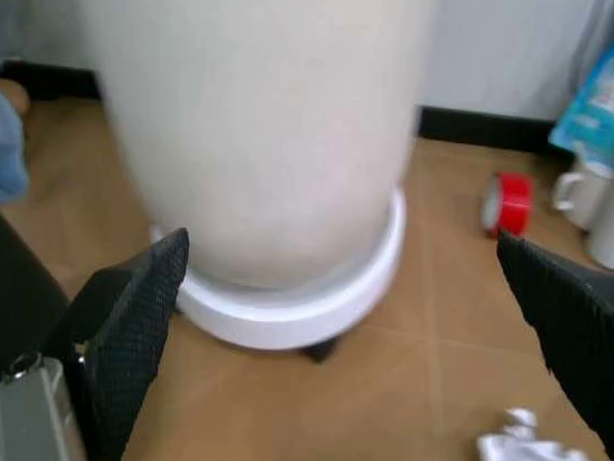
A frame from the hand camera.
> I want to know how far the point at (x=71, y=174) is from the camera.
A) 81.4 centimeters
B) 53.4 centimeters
A) 81.4 centimeters
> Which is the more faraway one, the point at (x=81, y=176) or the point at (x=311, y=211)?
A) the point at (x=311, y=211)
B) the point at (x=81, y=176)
B) the point at (x=81, y=176)
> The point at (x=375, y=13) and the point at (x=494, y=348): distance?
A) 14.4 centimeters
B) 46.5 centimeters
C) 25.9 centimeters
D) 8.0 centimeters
B) 46.5 centimeters
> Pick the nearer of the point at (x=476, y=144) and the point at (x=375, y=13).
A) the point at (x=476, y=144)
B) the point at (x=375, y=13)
B) the point at (x=375, y=13)
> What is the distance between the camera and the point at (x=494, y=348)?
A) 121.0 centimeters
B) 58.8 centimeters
B) 58.8 centimeters
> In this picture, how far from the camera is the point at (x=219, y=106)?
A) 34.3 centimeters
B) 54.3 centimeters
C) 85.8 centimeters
A) 34.3 centimeters
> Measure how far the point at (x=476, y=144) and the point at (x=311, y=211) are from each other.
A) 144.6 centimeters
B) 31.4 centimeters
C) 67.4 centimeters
C) 67.4 centimeters
